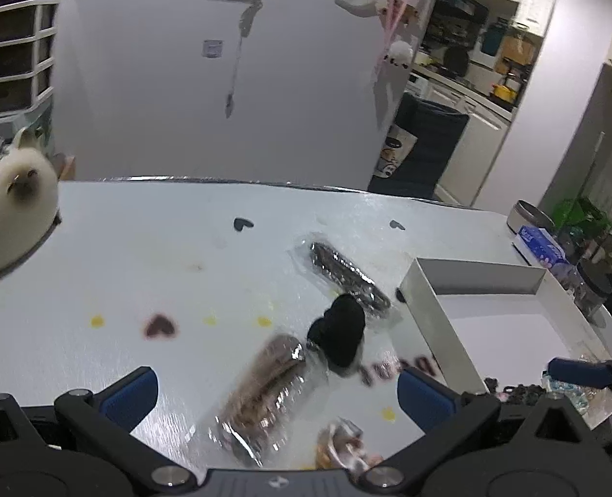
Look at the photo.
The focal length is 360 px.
Input: From this vantage point, how far off is the peach scrunchie at column 344, row 447 in cm?
Output: 23
Input: What's nearer the camera in this picture, the spot at column 510, row 110 or the blue tissue pack at column 541, row 245?
Output: blue tissue pack at column 541, row 245
Input: Estimate how far from the lens the white box at column 427, row 315 is. Answer in cm.
Output: 39
Input: is the camera less than 90 cm away from the round tin at column 529, row 216
Return a boolean.
Output: True
